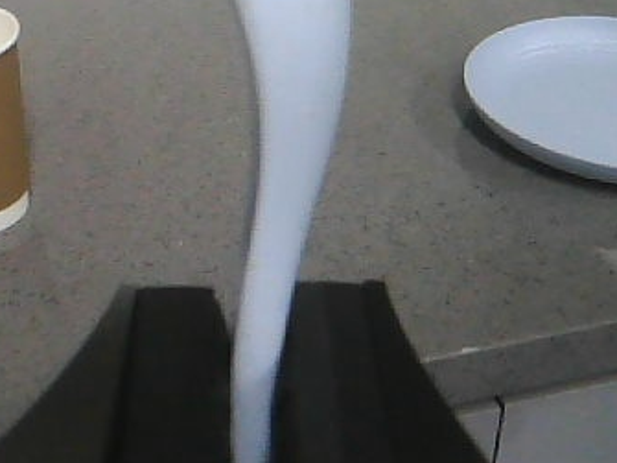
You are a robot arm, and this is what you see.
### How far away does the spot at pixel (x=28, y=384) sit from the point where this was shot in millimeters? Reply in plain English.
From where the picture was taken, the spot at pixel (x=28, y=384) is about 492 millimeters away.

### How far away does the spot at pixel (x=107, y=109) sit from the point where this was shot in millimeters? Reply in plain English.
From where the picture was taken, the spot at pixel (x=107, y=109) is about 709 millimeters away.

### How far away does the spot at pixel (x=249, y=460) sit from the point where this was shot in millimeters? Reply in plain English.
From where the picture was taken, the spot at pixel (x=249, y=460) is about 102 millimeters away.

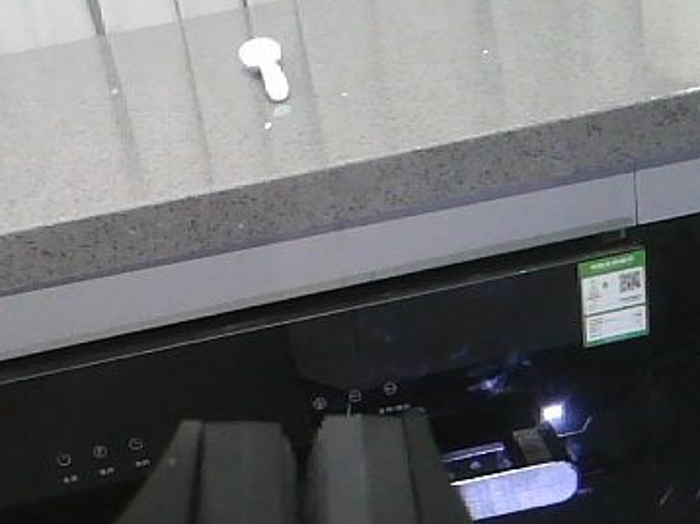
### How far away does the spot at pixel (x=449, y=226) sit from the point where this was shot in millimeters? Reply in plain English.
From where the picture was taken, the spot at pixel (x=449, y=226) is about 640 millimeters away.

### How far away does the spot at pixel (x=621, y=390) sit from the point where this was shot in millimeters? Reply in plain English.
From where the picture was taken, the spot at pixel (x=621, y=390) is about 705 millimeters away.

### How far away does the spot at pixel (x=595, y=361) sit from the point where this was shot in millimeters? Reply in plain English.
From where the picture was taken, the spot at pixel (x=595, y=361) is about 690 millimeters away.

